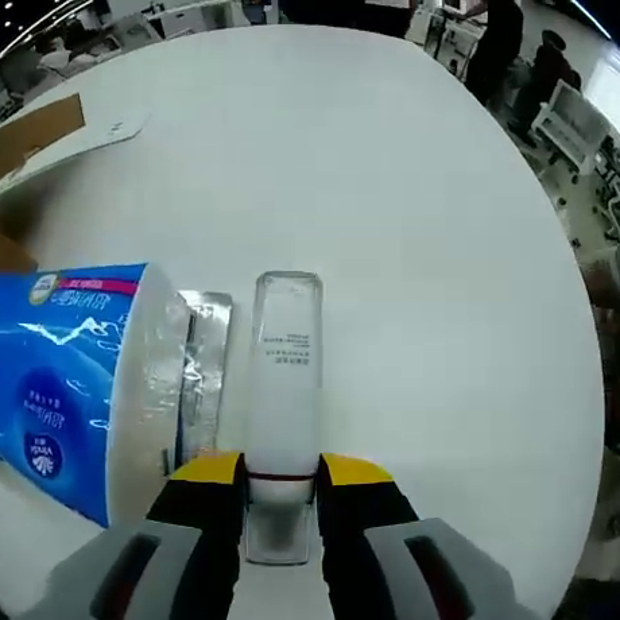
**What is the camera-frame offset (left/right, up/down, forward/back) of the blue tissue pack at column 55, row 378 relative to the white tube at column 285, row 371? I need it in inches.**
3.0 inches to the left, 0.1 inches down, 1.0 inches back.

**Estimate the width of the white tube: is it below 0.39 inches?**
Nope.

